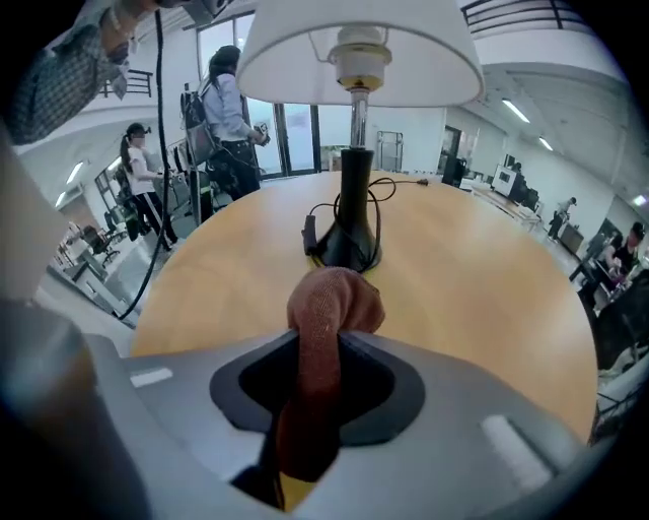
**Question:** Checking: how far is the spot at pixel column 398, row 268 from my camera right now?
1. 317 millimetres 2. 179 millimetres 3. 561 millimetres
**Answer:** 2

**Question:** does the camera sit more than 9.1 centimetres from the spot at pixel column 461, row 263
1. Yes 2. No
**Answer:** 1

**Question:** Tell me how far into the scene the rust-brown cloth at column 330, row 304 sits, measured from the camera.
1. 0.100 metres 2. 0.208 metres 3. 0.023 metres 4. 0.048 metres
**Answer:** 1

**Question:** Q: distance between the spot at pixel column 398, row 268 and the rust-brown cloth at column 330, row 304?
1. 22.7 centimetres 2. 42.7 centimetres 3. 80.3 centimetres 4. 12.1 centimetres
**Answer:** 4

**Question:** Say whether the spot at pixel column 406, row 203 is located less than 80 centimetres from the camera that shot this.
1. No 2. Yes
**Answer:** 2

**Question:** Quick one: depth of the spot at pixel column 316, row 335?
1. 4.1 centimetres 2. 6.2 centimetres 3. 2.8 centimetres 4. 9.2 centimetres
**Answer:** 4

